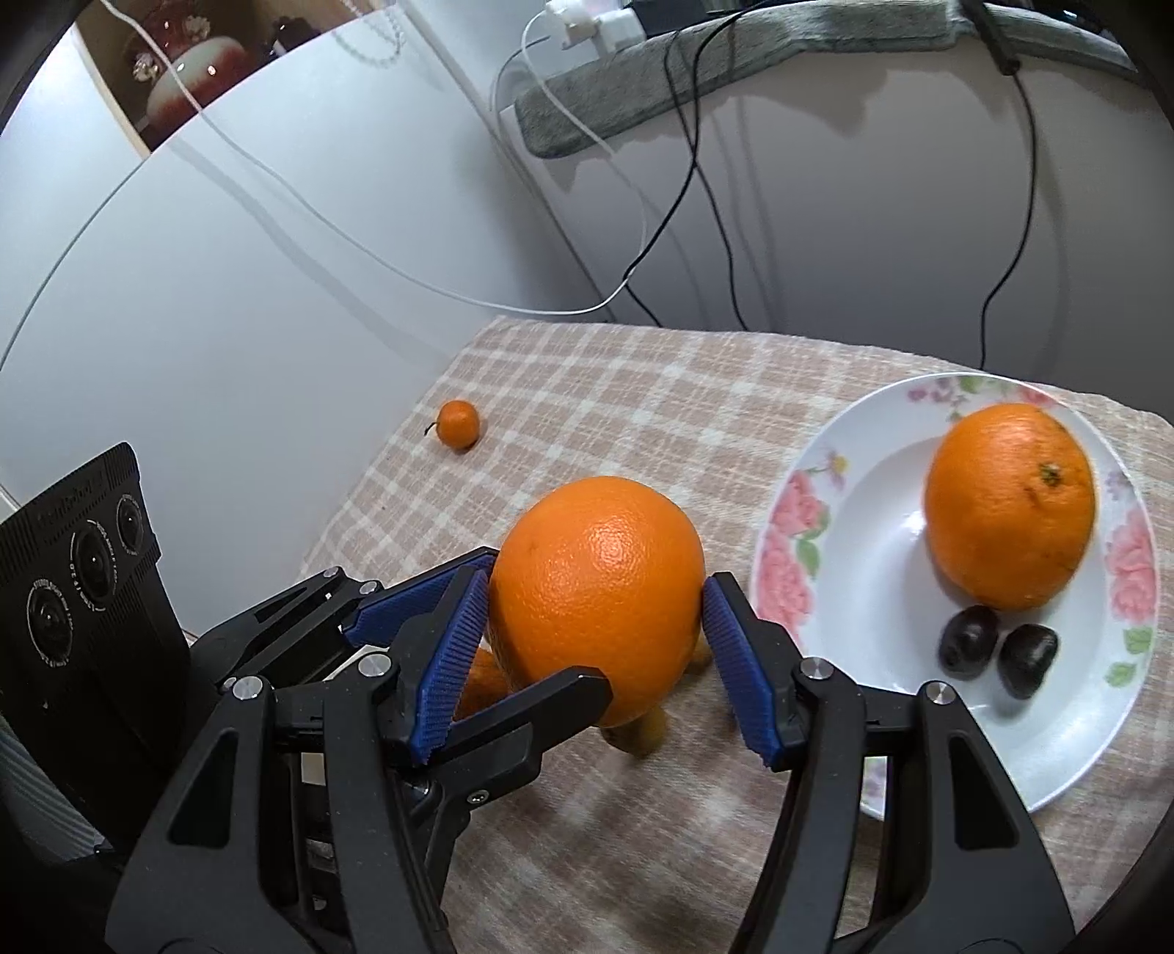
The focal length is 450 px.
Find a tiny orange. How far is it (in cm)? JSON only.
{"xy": [456, 423], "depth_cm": 32.8}
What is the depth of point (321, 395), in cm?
36.6
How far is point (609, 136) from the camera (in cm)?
34.7
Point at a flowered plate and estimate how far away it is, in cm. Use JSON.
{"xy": [879, 530], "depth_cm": 15.7}
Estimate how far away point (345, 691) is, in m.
0.065
